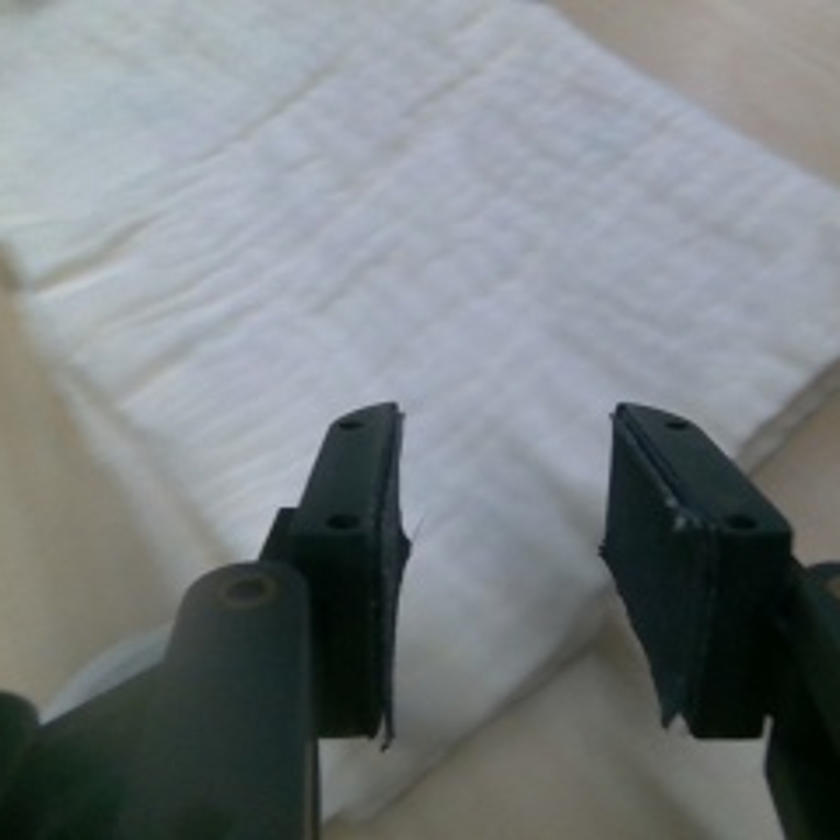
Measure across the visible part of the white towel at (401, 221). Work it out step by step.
Real size ≈ 15.6 cm
Edge pixels: (92, 439), (622, 67)
Size in the image = √((622 - 92)² + (439 - 67)²) = 648 px
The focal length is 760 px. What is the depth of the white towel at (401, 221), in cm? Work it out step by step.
Depth = focal length · real size / size in the image = 760 · 15.6 / 648 = 18.3 cm
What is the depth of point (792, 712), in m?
0.07
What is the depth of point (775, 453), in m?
0.14
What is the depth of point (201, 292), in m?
0.18
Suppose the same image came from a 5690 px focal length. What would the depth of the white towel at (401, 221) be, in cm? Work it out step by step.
Depth = focal length · real size / size in the image = 5690 · 15.6 / 648 = 137.0 cm
